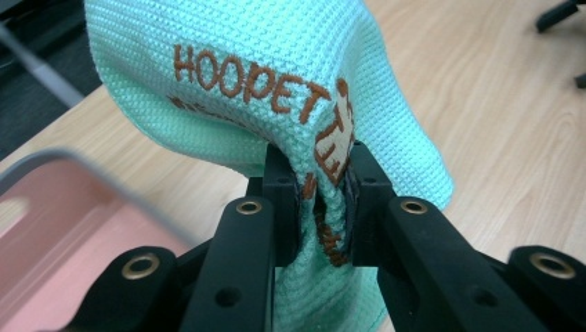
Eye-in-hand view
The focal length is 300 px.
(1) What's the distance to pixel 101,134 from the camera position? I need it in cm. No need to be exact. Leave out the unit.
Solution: 35
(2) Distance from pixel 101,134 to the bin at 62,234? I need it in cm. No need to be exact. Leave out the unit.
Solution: 12
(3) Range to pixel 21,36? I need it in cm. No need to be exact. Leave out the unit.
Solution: 155
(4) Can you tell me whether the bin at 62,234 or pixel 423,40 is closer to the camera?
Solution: bin at 62,234
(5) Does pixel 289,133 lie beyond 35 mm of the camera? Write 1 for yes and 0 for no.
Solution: 1
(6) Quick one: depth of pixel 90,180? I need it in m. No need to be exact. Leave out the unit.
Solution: 0.28
